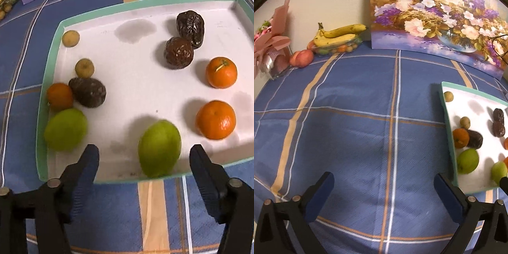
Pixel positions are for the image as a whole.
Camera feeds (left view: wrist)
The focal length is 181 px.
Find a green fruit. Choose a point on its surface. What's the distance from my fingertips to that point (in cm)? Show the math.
Where the fingertips would meet: pixel (144, 151), depth ≈ 12.9 cm
Green fruit: pixel (159, 148), depth ≈ 14.1 cm
Forward = object depth - fingertip depth = 14.1 - 12.9 = 1.2 cm
Right of the fingertips ≈ 1.2 cm
Down from the fingertips ≈ 0.1 cm
Straight-line distance = √(forward² + right² + down²) = √(1.2² + 1.2² + 0.1²) = 1.7 cm
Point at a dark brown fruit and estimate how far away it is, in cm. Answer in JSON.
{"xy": [88, 92], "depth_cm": 17.9}
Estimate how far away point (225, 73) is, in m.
0.17
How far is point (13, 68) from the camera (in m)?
0.26
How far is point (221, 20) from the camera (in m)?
0.24
